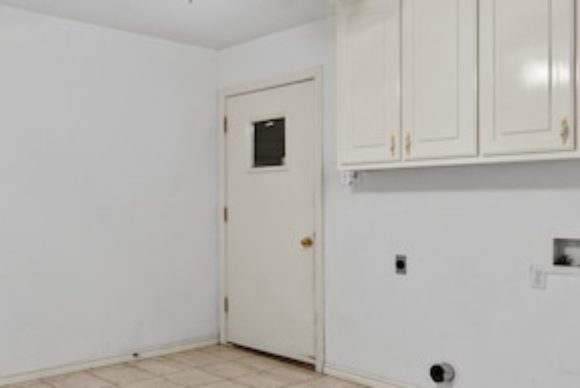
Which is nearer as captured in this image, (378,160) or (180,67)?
(378,160)

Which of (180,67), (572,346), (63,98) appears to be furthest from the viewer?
(180,67)

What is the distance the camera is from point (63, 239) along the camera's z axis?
3952 mm

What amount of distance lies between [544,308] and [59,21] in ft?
11.2

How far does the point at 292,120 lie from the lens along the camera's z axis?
458cm

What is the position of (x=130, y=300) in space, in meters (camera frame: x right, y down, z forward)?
(-1.21, 0.80, 4.37)

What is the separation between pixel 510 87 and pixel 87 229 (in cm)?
273

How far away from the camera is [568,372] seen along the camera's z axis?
3.35 metres

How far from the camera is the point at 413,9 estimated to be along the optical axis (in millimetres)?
3622

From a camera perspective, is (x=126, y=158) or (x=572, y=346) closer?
(x=572, y=346)

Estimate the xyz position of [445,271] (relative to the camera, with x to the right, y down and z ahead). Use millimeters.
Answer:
(861, 458, 3799)

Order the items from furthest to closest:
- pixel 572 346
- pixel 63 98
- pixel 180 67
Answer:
1. pixel 180 67
2. pixel 63 98
3. pixel 572 346

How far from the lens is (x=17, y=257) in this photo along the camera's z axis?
12.1ft

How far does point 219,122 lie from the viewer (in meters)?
5.04

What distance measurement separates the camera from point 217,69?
5061 mm

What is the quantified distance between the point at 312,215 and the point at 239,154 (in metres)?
0.87

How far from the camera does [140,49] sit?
448 cm

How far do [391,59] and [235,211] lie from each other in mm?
1826

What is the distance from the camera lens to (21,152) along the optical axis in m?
3.72

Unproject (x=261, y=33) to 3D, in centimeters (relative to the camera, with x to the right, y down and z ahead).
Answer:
(-25, -123, 468)

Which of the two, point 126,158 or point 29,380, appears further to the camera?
point 126,158

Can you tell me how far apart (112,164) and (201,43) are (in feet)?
4.17

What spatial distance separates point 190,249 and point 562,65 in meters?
2.84
